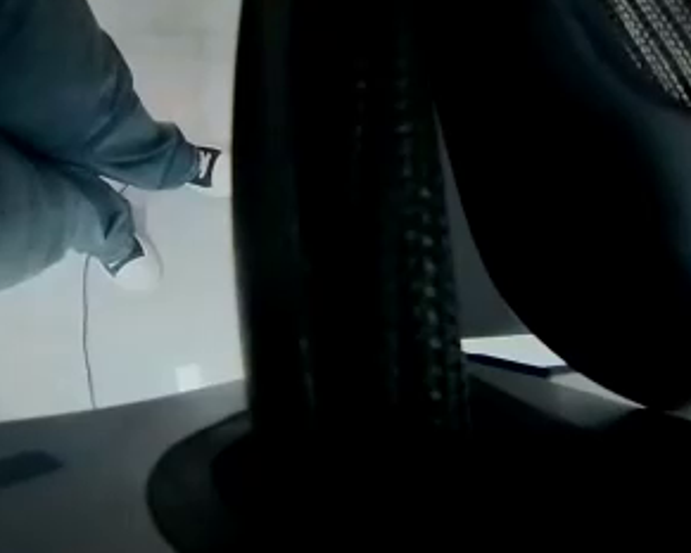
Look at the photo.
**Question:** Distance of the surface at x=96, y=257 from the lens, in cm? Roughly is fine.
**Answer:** 86 cm

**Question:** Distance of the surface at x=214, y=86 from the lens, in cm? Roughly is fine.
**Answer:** 100 cm

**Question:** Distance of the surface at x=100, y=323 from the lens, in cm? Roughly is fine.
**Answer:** 95 cm

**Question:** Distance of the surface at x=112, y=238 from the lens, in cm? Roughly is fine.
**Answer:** 82 cm

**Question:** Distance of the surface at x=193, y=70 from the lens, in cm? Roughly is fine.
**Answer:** 98 cm

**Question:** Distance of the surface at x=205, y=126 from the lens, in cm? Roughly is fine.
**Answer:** 100 cm

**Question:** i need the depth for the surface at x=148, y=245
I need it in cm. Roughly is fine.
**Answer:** 95 cm

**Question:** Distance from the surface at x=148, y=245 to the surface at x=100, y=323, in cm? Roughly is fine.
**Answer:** 26 cm

